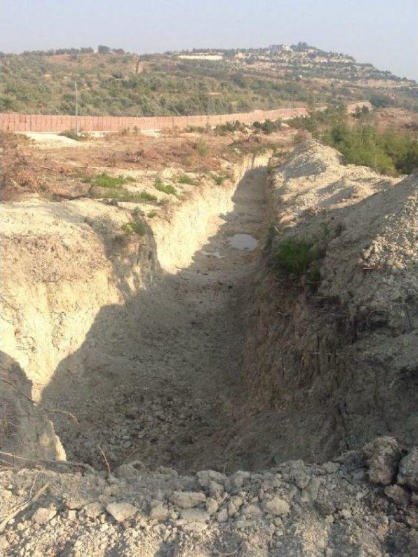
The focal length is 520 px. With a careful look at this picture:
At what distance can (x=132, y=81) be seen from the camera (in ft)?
205

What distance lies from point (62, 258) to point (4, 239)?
1.15 metres

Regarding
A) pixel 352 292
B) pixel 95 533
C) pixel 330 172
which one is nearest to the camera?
pixel 95 533

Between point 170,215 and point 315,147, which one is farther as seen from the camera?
point 315,147

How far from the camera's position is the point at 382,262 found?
7.96 metres

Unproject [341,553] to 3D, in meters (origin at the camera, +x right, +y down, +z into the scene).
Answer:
(1.00, 2.06, 3.91)

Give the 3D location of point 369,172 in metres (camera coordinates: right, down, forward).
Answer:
(5.79, -3.82, 18.86)

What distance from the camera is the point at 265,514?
13.8ft

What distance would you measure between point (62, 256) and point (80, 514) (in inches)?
282

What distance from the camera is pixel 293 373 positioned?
7.93 meters

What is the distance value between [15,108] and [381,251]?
130ft

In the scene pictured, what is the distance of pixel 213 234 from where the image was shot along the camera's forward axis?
814 inches

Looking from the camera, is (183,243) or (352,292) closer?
(352,292)

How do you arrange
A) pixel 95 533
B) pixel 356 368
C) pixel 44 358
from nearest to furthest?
1. pixel 95 533
2. pixel 356 368
3. pixel 44 358

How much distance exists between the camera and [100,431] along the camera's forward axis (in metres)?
8.94

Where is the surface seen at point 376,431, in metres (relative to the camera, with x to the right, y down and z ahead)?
(1.85, 1.69, 5.75)

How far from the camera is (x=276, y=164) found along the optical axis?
2689 centimetres

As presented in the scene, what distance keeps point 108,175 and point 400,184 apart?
11652 mm

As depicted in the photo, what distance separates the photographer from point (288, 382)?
793 cm

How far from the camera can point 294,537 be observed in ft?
13.1

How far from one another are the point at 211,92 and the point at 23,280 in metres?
67.6

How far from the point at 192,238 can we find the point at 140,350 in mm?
7699
